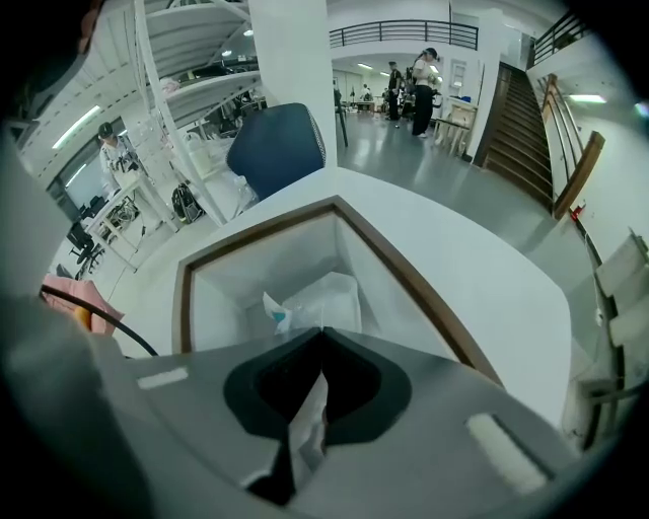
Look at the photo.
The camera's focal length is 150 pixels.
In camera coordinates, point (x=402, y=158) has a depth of 1.42 metres.
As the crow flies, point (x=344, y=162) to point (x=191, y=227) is 1.82 metres.
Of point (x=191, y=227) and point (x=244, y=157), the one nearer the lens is point (x=244, y=157).
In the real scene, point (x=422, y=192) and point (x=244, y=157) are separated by 1.22 metres, point to point.
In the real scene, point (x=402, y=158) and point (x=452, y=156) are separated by 0.82 metres, point to point.
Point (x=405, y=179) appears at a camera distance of 1.16 metres.
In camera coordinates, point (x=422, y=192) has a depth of 1.04 metres.
